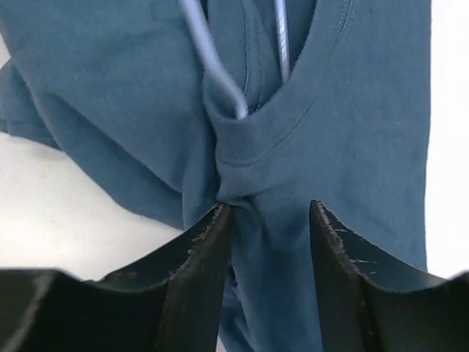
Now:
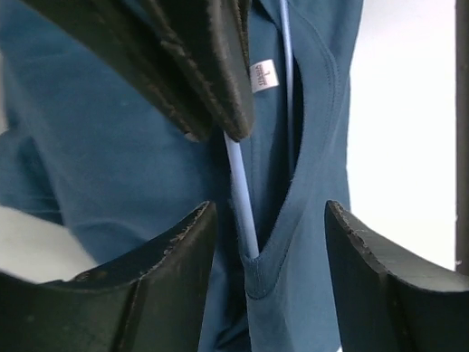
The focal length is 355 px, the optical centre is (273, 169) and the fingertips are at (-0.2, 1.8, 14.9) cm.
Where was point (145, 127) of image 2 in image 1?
[118, 13]
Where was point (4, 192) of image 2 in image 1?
[12, 120]
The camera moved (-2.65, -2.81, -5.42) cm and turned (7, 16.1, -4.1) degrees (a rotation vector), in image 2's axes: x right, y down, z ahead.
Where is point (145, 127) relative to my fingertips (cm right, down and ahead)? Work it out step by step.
Same point in image 1: (118, 13)
Lens distortion: small
With the camera's turn undone = (118, 13) rotated by (-7, -16.1, 4.1) degrees = (4, 24)
Disparity in x = 4 - 145 = -141 px
Pixels from centre = 4 - 273 = -269 px
Depth = (focal length * move right - pixels from centre * move ahead) / disparity = (355 * (-2.65) - (-269) * (-5.42)) / (-141) = (-940.75 - 1457.98) / (-141) = -2398.73 / (-141) = 17.0 cm
Right of the camera = (x - centre x) * depth / focal length = (145 - 273) * 17.0 / 355 = -6.1 cm
Down from the camera = (y - centre y) * depth / focal length = (127 - 169) * 17.0 / 355 = -2.0 cm
Offset = (right, down, depth) - fingertips = (-6.1, -2.0, 17.0) - (-0.2, 1.8, 14.9) = (-5.9, -3.8, 2.1) cm
Would the fingertips close on that exact spot? no
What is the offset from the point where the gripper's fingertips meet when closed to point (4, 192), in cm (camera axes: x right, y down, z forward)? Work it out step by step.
Same point in image 1: (12, 120)
Lens distortion: small
With the camera's turn undone = (12, 120) rotated by (-7, -16.1, 4.1) degrees = (-177, 127)
Disparity in x = -177 - 4 = -181 px
Pixels from centre = -177 - 273 = -450 px
Depth = (focal length * move right - pixels from centre * move ahead) / disparity = (355 * (-2.65) - (-450) * (-5.42)) / (-181) = (-940.75 - 2439) / (-181) = -3379.75 / (-181) = 18.7 cm
Right of the camera ~ -14.4 cm
Down from the camera ~ 1.2 cm
Offset = (right, down, depth) - fingertips = (-14.4, 1.2, 18.7) - (-0.2, 1.8, 14.9) = (-14.2, -0.6, 3.8) cm
Would the fingertips close on that exact spot? no
